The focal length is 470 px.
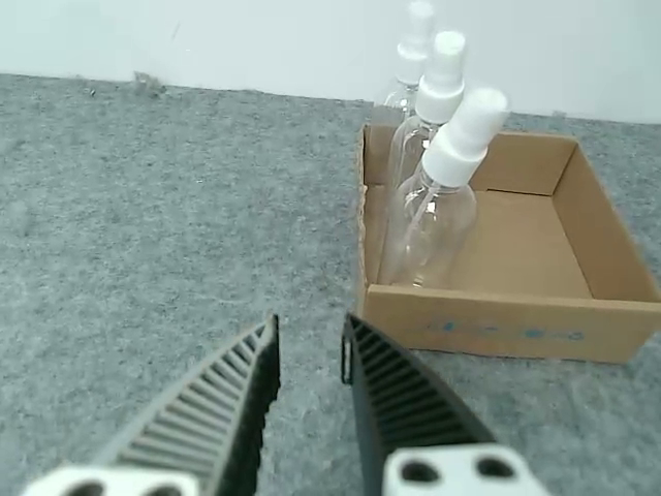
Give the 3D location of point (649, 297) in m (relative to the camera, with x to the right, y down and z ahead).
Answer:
(0.167, 0.024, 0.244)

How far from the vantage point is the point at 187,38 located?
41.8 centimetres

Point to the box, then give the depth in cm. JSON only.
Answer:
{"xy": [516, 326], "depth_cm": 23.9}

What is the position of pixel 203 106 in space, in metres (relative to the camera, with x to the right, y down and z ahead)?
(-0.113, -0.130, 0.421)

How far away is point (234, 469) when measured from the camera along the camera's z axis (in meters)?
0.082

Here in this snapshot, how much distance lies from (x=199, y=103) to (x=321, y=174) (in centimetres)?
14.6

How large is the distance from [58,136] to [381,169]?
0.875 feet

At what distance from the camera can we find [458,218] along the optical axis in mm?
211

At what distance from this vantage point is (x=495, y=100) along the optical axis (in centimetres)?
16.6

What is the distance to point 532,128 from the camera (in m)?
0.421

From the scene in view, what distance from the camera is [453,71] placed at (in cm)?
21.2

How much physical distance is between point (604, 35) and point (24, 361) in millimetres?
482

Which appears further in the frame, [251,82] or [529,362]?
[251,82]

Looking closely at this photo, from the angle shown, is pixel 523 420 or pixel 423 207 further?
pixel 523 420

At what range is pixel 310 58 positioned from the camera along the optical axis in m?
0.423

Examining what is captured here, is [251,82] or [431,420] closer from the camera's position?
[431,420]

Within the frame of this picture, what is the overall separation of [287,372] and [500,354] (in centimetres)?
11.9

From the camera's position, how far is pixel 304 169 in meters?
0.368
